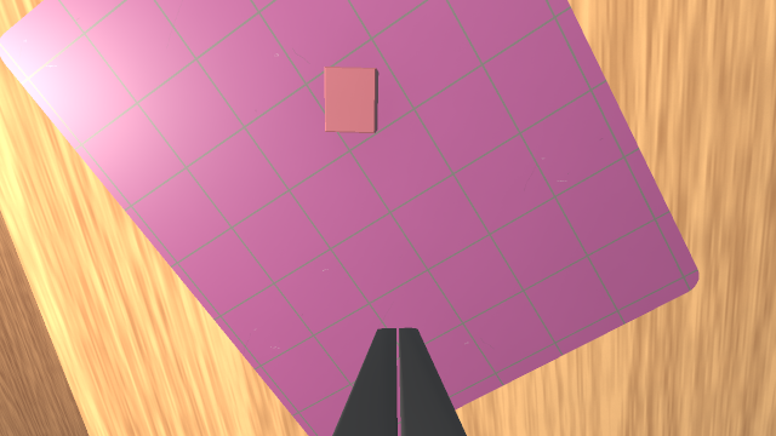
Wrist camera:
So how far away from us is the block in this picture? approx. 23.0cm
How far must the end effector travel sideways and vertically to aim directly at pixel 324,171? left: 4.7cm; up: 3.6cm
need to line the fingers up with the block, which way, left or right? left
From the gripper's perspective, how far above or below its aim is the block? up: 8.1cm
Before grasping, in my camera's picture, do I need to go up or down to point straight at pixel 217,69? up
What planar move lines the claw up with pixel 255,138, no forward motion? left: 9.0cm; up: 5.7cm
